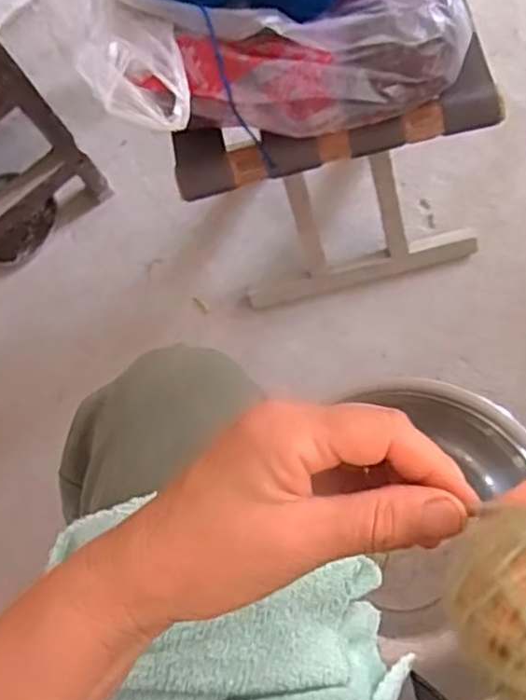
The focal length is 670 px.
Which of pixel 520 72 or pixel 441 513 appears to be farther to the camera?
pixel 520 72

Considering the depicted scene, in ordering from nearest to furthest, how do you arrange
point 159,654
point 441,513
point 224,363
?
point 441,513 < point 159,654 < point 224,363

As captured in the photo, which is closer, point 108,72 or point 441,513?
point 441,513

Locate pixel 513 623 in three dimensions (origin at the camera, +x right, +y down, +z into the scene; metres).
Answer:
(0.067, 0.073, 0.177)

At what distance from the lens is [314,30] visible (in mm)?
545

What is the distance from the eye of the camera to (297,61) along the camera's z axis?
1.793 ft

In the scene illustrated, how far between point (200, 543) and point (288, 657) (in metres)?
0.175

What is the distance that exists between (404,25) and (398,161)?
1.293 feet

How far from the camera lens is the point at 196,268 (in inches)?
36.29

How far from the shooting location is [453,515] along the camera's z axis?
22.5 cm

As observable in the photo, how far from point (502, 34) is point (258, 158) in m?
0.578

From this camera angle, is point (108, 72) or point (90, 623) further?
point (108, 72)

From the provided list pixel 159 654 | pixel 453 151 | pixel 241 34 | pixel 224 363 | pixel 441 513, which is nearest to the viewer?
pixel 441 513

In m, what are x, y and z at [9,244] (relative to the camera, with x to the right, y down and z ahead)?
(-0.351, -0.146, 0.956)

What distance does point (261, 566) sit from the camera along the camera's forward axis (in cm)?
22.4

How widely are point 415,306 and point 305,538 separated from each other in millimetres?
662

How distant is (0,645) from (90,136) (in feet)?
2.989

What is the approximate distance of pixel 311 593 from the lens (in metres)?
0.371

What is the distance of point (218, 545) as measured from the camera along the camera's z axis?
224 millimetres

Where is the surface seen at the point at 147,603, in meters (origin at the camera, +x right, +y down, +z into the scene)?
(-0.039, 0.086, 0.228)

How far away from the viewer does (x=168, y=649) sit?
343mm

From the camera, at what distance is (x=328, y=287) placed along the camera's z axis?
2.798 feet

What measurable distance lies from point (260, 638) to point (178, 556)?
0.155m
